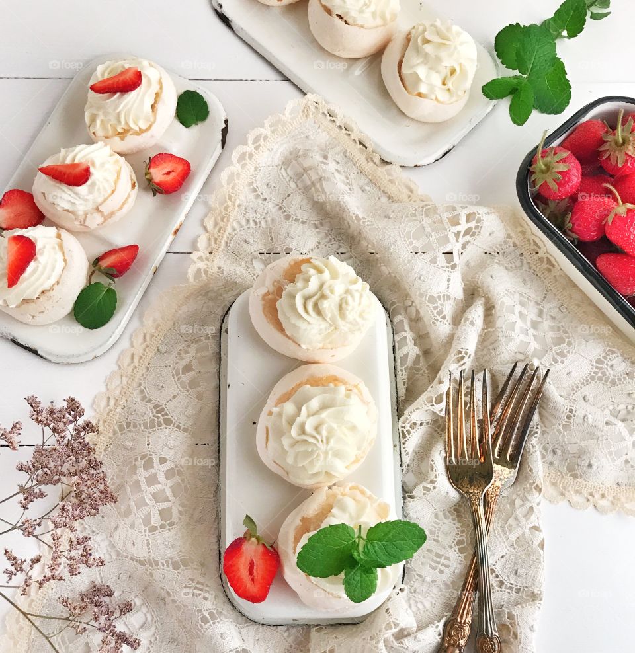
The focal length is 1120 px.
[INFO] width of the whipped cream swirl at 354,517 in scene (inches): 1.8
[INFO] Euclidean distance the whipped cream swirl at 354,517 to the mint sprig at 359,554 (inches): 0.8
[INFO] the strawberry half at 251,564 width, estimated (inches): 1.0
